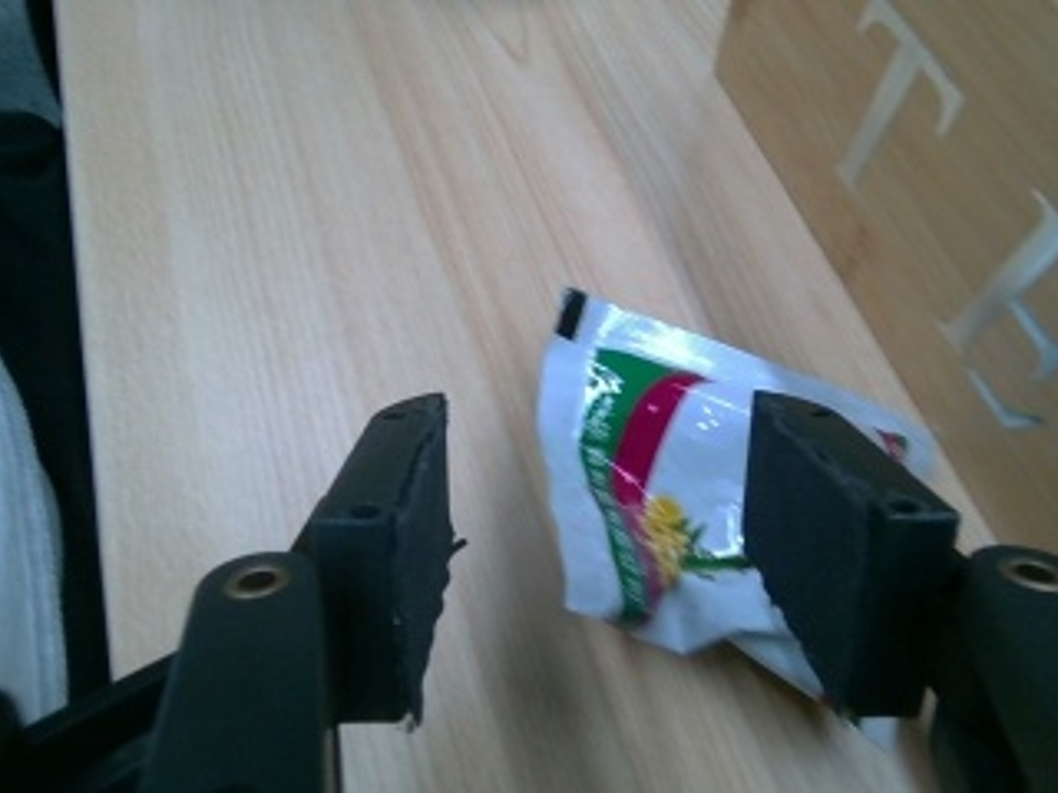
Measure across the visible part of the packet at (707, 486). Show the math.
True size ≈ 5.8 cm
Endpoints: (651, 639), (756, 357)
Size in the image = √((756 − 651)² + (639 − 357)²) = 301 px
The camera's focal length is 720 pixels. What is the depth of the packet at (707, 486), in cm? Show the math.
Distance from the camera = focal length × true size / size in the image = 720 × 5.8 / 301 = 13.9 cm
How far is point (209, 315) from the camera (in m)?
0.17
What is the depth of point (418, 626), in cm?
7.7
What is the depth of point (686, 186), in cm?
18.2
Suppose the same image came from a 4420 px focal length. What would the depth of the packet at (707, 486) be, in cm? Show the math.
Distance from the camera = focal length × true size / size in the image = 4420 × 5.8 / 301 = 85.2 cm
